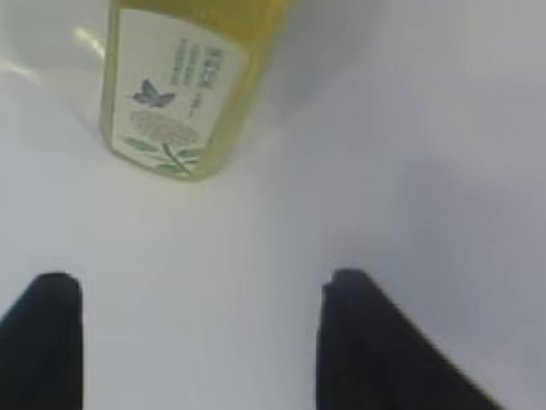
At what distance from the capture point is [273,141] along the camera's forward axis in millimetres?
421

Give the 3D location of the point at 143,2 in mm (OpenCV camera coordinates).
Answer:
(-42, -65, 290)

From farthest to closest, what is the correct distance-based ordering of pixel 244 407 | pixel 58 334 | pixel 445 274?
1. pixel 445 274
2. pixel 244 407
3. pixel 58 334

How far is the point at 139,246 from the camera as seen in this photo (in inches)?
15.37

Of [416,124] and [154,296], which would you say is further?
[416,124]

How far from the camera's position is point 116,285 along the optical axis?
383 millimetres

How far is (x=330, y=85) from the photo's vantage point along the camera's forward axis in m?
0.44

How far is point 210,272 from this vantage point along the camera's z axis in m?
0.39

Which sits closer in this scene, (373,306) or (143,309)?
(373,306)

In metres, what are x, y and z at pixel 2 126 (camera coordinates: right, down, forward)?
(-0.119, -0.034, 0.396)

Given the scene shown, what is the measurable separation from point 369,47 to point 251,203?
0.10 m

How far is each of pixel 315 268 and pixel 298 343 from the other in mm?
33

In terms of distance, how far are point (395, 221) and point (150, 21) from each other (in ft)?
0.56

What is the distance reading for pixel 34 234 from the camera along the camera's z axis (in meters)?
0.38

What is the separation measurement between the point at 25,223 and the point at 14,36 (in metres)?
0.09

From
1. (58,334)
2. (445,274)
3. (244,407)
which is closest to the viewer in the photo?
(58,334)

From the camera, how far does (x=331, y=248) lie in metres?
0.41

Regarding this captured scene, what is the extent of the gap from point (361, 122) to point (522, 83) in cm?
8.7

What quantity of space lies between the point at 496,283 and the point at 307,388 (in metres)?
0.10

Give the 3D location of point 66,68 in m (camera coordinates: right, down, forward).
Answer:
(-0.095, -0.062, 0.412)

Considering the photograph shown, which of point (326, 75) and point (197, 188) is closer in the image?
point (197, 188)

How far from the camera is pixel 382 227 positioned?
1.368ft

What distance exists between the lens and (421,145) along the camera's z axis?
436mm
